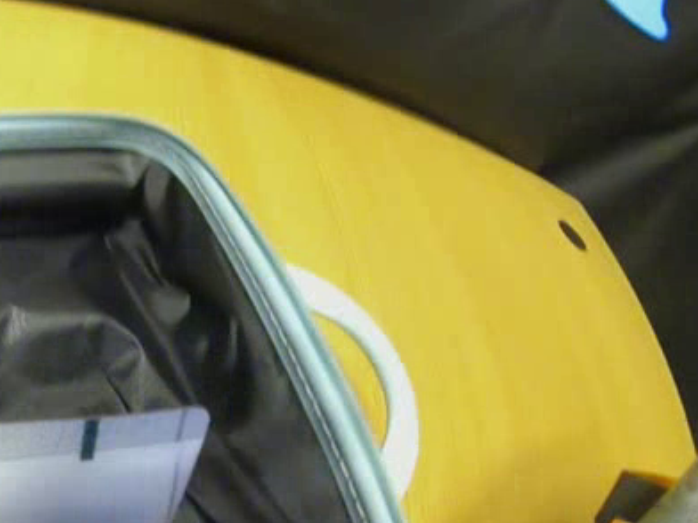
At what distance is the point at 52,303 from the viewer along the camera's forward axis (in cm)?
22.5

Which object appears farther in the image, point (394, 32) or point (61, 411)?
point (394, 32)

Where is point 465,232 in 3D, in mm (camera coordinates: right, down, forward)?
(123, -36, 581)

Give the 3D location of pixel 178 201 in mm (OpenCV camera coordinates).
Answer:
(-81, -34, 270)

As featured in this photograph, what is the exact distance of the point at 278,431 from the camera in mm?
219

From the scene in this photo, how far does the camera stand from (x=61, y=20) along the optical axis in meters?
0.492

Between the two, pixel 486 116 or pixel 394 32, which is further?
pixel 486 116

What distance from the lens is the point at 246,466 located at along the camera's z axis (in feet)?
0.720

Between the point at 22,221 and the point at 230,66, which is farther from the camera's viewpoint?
the point at 230,66

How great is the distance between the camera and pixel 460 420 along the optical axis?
37.6 cm

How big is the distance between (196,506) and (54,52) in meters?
0.445

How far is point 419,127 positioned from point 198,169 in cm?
52.5

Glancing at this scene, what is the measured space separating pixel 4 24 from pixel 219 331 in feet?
1.437

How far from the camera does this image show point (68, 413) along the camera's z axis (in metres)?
0.201

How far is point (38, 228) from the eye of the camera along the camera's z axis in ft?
0.832

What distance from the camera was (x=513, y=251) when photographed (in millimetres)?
627

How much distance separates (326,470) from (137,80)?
0.408m
